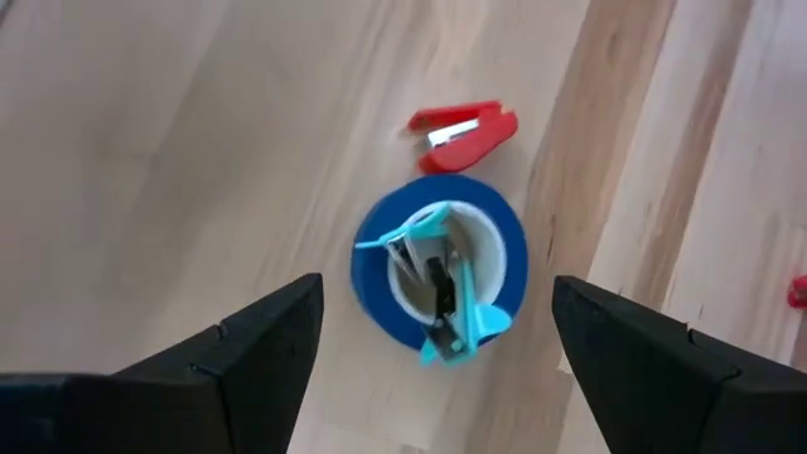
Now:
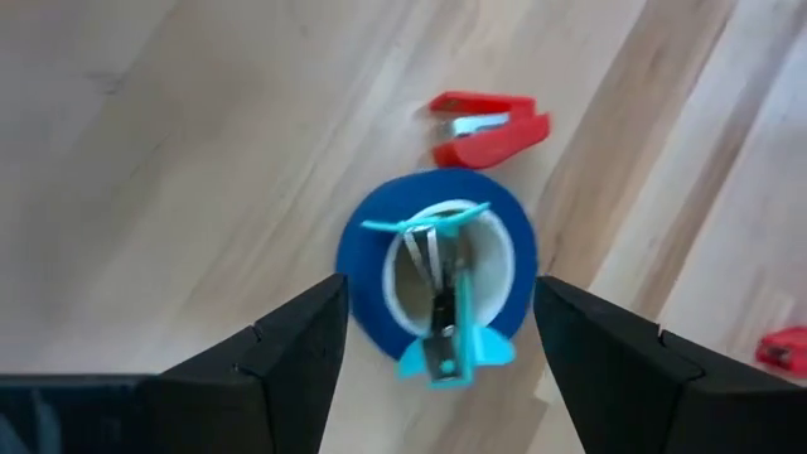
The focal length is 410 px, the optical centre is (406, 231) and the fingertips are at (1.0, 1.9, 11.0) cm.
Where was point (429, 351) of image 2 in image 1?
[438, 336]
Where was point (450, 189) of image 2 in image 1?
[436, 193]
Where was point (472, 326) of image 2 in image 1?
[473, 306]
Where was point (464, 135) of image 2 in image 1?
[440, 145]
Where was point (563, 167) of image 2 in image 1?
[543, 155]
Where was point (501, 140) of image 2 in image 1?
[474, 143]
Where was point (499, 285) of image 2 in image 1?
[495, 268]
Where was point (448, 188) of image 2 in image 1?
[434, 192]
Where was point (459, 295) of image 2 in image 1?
[459, 283]
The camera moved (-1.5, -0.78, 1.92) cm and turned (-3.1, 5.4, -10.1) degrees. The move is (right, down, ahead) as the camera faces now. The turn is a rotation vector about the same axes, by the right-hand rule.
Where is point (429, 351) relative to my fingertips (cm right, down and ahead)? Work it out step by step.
Match in image 1: (438, 336)
Lens distortion: small
Without the rotation = (438, 336) rotated by (3.1, -5.4, 10.1) degrees = (383, 313)
Disparity in x = 383 − 429 = -46 px
Pixels from centre = 383 − 406 = -23 px
Depth = (focal length × move right − pixels from centre × move ahead) ÷ disparity = (410 × (-1.5) − (-23) × 1.92) ÷ (-46) = (-615 − (-44.16)) ÷ (-46) = -570.84 ÷ (-46) = 12.4 cm
Right of the camera = (x − centre x) × depth ÷ focal length = (429 − 406) × 12.4 ÷ 410 = 0.7 cm
Down from the camera = (y − centre y) × depth ÷ focal length = (351 − 231) × 12.4 ÷ 410 = 3.6 cm
Offset = (right, down, depth) − fingertips = (0.7, 3.6, 12.4) − (1.0, 1.9, 11.0) = (-0.3, 1.7, 1.4) cm
Would the fingertips close on that exact spot? no
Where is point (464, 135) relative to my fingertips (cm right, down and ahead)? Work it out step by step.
Match in image 1: (440, 145)
Lens distortion: small
Without the rotation = (440, 145) rotated by (3.1, -5.4, 10.1) degrees = (418, 126)
Disparity in x = 418 − 464 = -46 px
Pixels from centre = 418 − 406 = 12 px
Depth = (focal length × move right − pixels from centre × move ahead) ÷ disparity = (410 × (-1.5) − 12 × 1.92) ÷ (-46) = (-615 − 23.04) ÷ (-46) = -638.04 ÷ (-46) = 13.9 cm
Right of the camera = (x − centre x) × depth ÷ focal length = (464 − 406) × 13.9 ÷ 410 = 2.0 cm
Down from the camera = (y − centre y) × depth ÷ focal length = (135 − 231) × 13.9 ÷ 410 = -3.3 cm
Offset = (right, down, depth) − fingertips = (2.0, -3.3, 13.9) − (1.0, 1.9, 11.0) = (1.0, -5.2, 2.9) cm
Would the fingertips close on that exact spot? no
